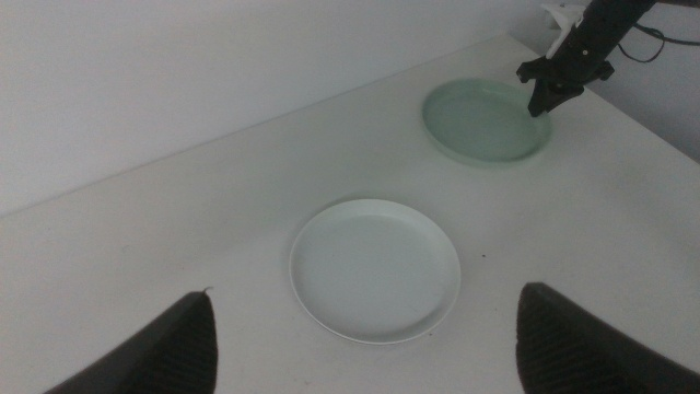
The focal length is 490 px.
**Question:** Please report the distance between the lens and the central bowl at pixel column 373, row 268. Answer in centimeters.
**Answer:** Roughly 56.0 cm.

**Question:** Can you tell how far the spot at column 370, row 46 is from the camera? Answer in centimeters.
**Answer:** That's 73.9 cm.

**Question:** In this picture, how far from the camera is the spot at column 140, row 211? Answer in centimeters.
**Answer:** That's 60.6 cm.

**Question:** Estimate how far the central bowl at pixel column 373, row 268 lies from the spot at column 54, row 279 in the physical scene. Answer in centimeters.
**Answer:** Roughly 35.0 cm.

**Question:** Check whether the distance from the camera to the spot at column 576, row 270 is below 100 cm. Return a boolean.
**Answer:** true

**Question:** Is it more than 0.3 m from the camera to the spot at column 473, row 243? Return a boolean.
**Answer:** true

